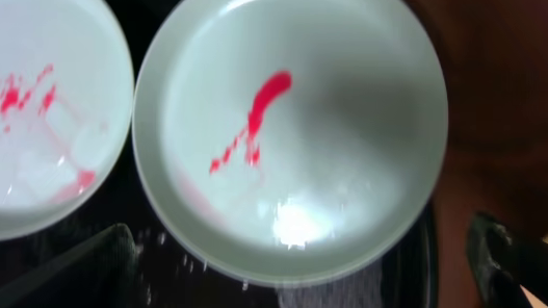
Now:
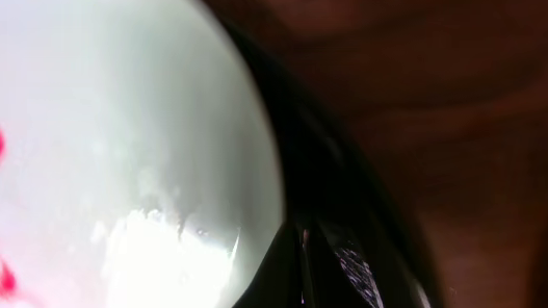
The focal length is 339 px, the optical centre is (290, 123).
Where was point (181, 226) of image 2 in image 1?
[292, 170]
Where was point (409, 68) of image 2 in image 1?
[453, 121]
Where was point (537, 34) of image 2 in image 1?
[535, 125]
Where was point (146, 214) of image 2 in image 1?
[273, 157]
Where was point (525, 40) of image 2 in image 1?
[528, 126]
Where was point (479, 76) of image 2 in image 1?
[494, 138]
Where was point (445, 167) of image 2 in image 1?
[459, 184]
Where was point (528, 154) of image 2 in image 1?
[512, 193]
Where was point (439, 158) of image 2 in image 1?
[457, 178]
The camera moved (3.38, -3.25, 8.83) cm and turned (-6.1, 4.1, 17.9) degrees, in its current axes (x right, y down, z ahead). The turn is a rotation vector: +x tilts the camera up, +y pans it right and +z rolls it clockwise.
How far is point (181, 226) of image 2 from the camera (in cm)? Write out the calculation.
In image 1: (292, 170)
Lens distortion: small
Corrected for the turn = (292, 170) rotated by (6.1, -4.1, -17.9) degrees = (277, 135)
Disparity in x = 277 − 181 = 96 px
Pixels from centre = 277 − 290 = -13 px
Depth = (focal length × move right − pixels from centre × move ahead) ÷ disparity = (339 × 3.38 − (-13) × 8.83) ÷ 96 = (1145.82 − (-114.79)) ÷ 96 = 1260.61 ÷ 96 = 13.1 cm
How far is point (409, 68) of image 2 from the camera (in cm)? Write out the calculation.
In image 1: (453, 121)
Lens distortion: small
Corrected for the turn = (453, 121) rotated by (6.1, -4.1, -17.9) degrees = (413, 40)
Disparity in y = 40 − 68 = -28 px
Pixels from centre = 40 − 123 = -83 px
Depth = (focal length × move down − pixels from centre × move ahead) ÷ disparity = (339 × (-3.25) − (-83) × 8.83) ÷ (-28) = (-1101.75 − (-732.89)) ÷ (-28) = -368.86 ÷ (-28) = 13.2 cm
